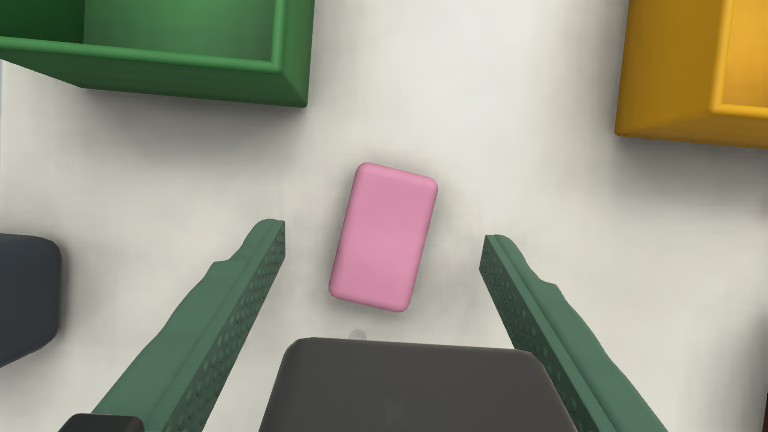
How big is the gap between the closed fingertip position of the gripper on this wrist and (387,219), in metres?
0.011

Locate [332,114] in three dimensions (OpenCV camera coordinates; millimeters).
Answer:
(-23, -46, 183)

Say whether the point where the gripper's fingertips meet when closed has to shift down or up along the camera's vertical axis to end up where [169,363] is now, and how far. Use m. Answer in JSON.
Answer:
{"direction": "down", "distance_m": 0.019}

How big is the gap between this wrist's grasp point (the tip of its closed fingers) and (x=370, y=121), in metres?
0.057

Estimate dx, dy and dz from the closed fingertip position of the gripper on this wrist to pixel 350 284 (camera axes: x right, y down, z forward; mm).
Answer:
(-14, 16, 2)

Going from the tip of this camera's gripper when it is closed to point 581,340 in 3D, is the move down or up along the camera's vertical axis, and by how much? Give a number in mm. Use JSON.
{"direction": "down", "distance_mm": 20}

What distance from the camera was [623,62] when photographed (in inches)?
7.21

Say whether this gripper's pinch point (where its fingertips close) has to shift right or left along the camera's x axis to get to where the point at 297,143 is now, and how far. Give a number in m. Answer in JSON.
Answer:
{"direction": "left", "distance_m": 0.039}

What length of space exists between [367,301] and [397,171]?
56 millimetres

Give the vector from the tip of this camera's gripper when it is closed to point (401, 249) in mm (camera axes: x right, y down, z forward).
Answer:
(7, 2, 1)

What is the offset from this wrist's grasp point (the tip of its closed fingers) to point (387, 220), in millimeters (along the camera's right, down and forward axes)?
(1, -10, 0)

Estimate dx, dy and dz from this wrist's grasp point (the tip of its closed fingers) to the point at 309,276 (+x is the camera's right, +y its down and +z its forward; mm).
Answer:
(-34, 16, 19)

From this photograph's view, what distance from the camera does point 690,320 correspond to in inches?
7.64

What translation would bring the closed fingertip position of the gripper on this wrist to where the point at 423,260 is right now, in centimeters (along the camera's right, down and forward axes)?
(1.8, 0.8, 2.0)

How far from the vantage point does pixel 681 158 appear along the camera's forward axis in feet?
0.621

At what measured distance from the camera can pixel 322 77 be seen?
18.2cm

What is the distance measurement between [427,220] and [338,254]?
0.040 metres

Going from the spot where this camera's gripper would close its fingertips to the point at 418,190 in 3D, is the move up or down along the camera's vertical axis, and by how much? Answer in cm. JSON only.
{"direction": "up", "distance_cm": 2.3}

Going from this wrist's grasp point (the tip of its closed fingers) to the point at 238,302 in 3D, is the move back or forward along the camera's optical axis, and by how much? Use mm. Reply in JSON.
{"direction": "back", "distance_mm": 58}

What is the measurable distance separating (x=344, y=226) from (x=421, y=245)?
33mm
